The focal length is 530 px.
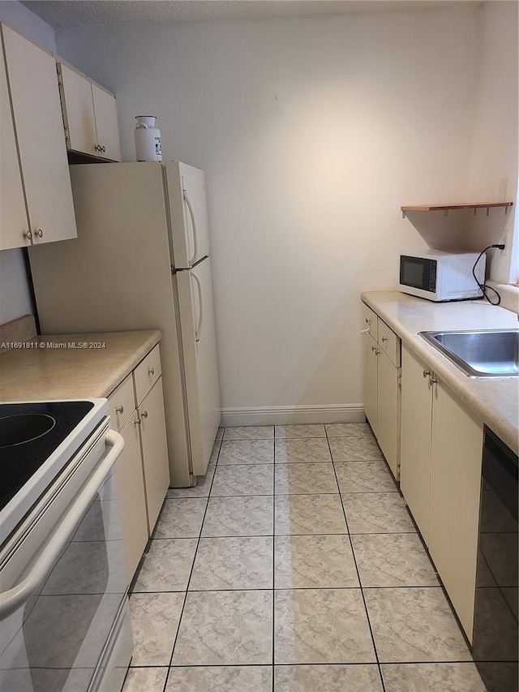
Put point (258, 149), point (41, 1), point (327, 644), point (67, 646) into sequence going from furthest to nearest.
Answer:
1. point (258, 149)
2. point (41, 1)
3. point (327, 644)
4. point (67, 646)

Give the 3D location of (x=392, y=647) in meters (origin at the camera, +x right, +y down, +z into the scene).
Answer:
(0.45, 1.02, 1.79)

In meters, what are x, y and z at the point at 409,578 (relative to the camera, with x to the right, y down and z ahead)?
(0.59, 0.92, 2.10)

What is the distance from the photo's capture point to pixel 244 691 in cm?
166

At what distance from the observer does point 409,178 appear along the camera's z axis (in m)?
3.26

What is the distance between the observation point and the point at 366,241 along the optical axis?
3363 mm

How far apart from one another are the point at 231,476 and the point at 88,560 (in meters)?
1.65

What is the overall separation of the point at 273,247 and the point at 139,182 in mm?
1101

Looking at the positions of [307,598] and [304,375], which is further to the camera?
[304,375]

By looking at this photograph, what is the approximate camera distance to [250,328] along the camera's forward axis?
11.5 feet

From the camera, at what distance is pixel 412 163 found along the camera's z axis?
324 cm

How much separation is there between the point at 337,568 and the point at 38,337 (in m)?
1.76

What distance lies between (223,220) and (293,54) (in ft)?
3.40

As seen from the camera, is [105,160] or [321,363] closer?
[105,160]

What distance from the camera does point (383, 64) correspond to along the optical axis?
3.12 meters

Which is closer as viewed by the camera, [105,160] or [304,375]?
[105,160]

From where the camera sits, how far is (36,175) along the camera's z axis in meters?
2.02

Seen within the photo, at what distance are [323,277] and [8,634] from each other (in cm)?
277

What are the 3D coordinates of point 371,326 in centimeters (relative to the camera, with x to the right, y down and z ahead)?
(66, -11, 314)

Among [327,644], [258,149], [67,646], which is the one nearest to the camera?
[67,646]

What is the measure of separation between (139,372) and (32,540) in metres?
1.20

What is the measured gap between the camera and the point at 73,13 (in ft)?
9.39

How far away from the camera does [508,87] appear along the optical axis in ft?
9.00
